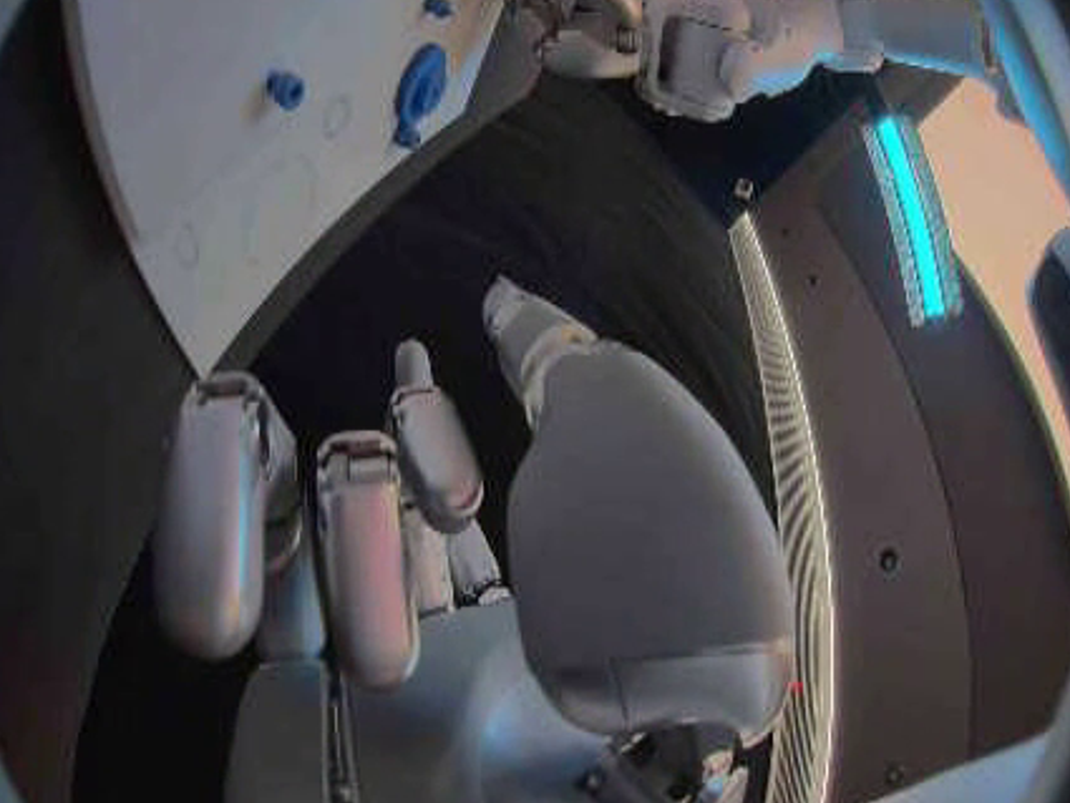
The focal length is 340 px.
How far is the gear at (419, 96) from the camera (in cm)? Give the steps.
True span ~ 7.5 cm
Edge pixels: (403, 144), (436, 46)
Apparent span = sqrt((436 - 403)**2 + (144 - 46)**2) = 103 px
Depth = focal length * true span / apparent span = 340 * 7.5 / 103 = 24.8 cm
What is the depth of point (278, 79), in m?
0.098
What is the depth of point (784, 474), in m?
1.505
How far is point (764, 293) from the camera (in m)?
2.010
